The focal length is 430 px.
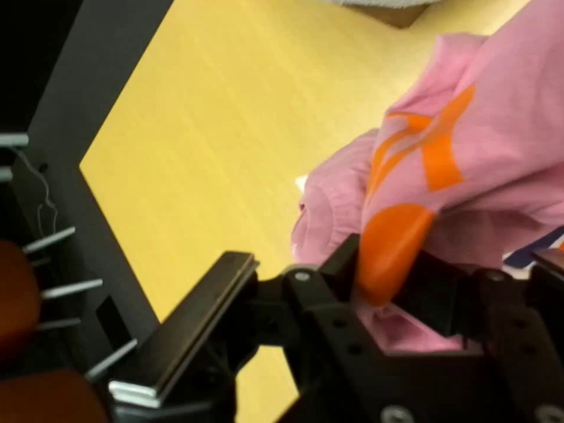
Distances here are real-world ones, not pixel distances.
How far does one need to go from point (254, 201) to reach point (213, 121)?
0.566 feet

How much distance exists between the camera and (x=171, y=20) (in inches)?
32.98

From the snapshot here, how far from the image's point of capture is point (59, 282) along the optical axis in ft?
11.420

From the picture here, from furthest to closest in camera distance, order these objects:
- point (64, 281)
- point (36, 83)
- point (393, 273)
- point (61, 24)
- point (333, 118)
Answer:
point (64, 281)
point (36, 83)
point (61, 24)
point (333, 118)
point (393, 273)

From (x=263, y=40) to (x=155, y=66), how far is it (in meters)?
0.290

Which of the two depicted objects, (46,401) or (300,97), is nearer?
(300,97)

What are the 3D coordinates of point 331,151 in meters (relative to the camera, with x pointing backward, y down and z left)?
(-0.654, -0.091, -0.075)

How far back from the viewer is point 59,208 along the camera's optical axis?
3.292m

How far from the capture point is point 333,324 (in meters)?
0.095

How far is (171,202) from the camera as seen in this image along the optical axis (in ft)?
3.019

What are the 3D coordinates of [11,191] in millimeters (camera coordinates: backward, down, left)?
(-3699, -164, 2256)

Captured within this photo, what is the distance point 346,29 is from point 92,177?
2.539 ft

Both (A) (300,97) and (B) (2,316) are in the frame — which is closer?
(A) (300,97)

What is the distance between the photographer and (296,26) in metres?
0.661

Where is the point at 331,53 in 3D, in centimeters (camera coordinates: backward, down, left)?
(-62.9, -23.1, -7.3)

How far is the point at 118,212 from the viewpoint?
3.461 ft

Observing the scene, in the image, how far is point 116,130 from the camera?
1.008 metres

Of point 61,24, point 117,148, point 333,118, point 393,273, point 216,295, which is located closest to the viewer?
point 216,295

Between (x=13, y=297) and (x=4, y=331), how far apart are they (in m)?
0.181

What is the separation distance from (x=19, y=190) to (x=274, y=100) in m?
3.635

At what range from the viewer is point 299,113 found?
680 mm

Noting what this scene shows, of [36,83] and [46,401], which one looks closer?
[46,401]

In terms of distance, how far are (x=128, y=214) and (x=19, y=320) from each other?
189.6 centimetres
